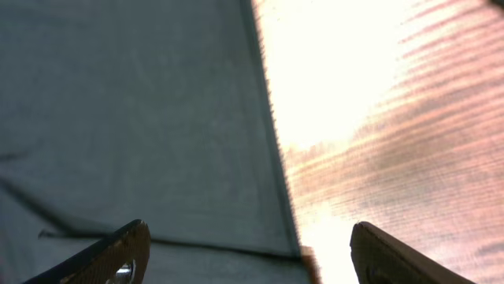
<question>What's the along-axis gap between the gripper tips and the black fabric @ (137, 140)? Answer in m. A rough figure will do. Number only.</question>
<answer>0.15</answer>
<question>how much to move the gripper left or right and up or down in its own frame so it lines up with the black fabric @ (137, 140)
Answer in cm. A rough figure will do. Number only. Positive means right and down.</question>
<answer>-11, 3</answer>
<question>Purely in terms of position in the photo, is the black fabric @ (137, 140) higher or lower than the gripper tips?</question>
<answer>higher</answer>
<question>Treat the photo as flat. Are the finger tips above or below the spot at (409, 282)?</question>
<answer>above</answer>
